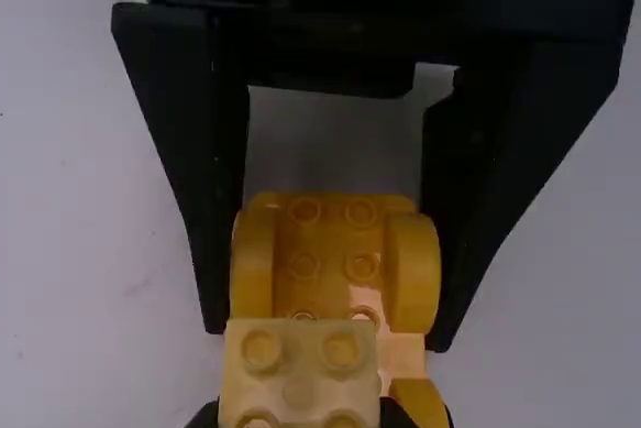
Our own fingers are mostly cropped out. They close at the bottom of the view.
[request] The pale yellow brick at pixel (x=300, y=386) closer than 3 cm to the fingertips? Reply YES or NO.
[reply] YES.
